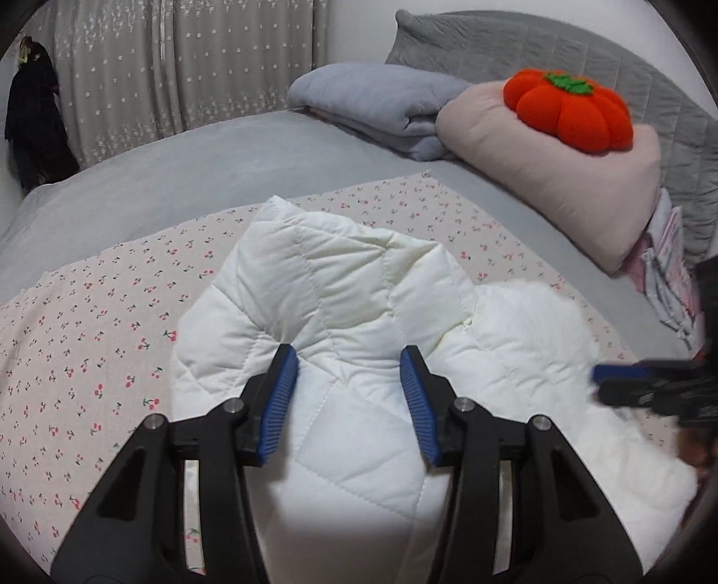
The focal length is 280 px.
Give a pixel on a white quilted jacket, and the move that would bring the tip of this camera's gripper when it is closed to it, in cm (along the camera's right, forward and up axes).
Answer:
[359, 288], offset (0.6, -0.3, 3.4)

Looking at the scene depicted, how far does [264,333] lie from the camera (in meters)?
0.13

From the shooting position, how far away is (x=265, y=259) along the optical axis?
0.13 m

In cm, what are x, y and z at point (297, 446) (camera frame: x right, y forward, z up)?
(-1.8, 8.6, -5.8)

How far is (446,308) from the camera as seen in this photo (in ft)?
0.43

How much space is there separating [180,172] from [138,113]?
1512 millimetres

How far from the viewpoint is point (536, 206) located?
46.6 cm

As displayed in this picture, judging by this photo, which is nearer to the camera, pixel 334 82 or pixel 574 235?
pixel 574 235

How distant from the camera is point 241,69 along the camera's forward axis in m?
1.43

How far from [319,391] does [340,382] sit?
1.0 centimetres

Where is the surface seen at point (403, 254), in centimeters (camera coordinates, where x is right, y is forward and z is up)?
(2.7, 13.1, 1.5)

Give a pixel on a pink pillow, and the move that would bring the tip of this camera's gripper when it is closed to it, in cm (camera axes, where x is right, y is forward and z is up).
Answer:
[561,179], offset (41.1, 25.1, 23.8)

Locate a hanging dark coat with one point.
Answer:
(35,117)

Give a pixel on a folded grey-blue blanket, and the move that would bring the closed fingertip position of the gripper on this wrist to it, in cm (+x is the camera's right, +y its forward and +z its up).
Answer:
(381,103), offset (8.8, 45.9, 50.1)

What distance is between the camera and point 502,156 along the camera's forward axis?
1.566 ft

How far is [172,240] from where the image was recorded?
34.0 cm

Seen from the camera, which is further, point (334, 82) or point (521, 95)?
point (334, 82)

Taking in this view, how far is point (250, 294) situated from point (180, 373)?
0.175 ft

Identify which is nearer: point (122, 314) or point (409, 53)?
point (122, 314)

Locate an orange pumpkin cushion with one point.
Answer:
(570, 108)

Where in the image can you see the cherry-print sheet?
(90, 360)

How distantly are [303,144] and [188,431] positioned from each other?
734 millimetres

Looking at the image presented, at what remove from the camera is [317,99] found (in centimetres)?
81.5
